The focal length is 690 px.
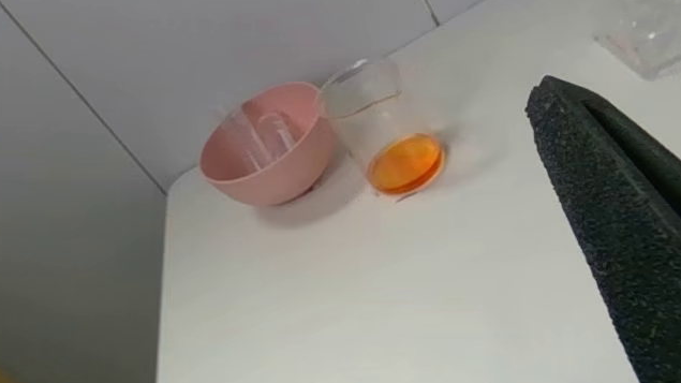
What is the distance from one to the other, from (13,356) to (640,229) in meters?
1.13

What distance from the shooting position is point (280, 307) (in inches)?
24.55

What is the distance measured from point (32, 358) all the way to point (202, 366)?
1.901 ft

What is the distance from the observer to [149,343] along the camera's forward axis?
1.08 m

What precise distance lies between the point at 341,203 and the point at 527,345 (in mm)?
234

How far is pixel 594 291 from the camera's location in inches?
19.68

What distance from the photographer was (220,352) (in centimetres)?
62.1

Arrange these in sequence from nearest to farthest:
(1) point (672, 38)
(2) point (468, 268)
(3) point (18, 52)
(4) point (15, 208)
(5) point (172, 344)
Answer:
1. (2) point (468, 268)
2. (1) point (672, 38)
3. (5) point (172, 344)
4. (3) point (18, 52)
5. (4) point (15, 208)

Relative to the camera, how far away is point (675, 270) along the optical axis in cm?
9.3

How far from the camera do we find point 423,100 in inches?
28.33

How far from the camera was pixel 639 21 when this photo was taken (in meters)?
0.64

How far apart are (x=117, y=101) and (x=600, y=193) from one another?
76.8cm

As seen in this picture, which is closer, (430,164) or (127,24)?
(430,164)

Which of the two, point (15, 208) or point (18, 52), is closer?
point (18, 52)

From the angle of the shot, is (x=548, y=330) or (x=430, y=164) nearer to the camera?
(x=548, y=330)

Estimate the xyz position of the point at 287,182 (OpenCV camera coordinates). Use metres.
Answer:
(-0.054, -0.009, 0.685)

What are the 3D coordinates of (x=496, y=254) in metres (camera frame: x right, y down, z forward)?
(0.111, 0.045, 0.556)

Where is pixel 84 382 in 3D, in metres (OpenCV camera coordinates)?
(-0.419, 0.314, 1.106)

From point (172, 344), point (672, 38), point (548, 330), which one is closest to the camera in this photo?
point (548, 330)

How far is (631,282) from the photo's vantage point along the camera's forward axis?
104mm

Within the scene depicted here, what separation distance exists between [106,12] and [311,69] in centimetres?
25.1

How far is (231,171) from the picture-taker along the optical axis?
0.74 metres

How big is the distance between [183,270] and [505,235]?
0.33 meters
